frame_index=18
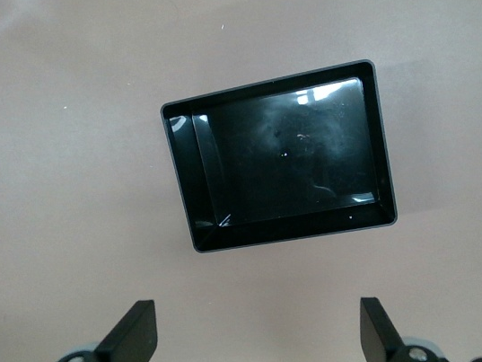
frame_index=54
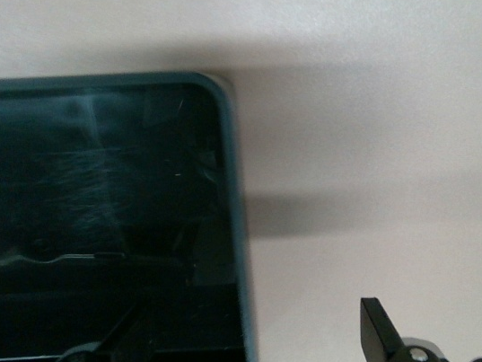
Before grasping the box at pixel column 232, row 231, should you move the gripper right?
No
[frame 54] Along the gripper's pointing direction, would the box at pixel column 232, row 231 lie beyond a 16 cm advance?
No
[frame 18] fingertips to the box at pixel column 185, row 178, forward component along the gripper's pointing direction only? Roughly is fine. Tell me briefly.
40 cm from the fingertips.
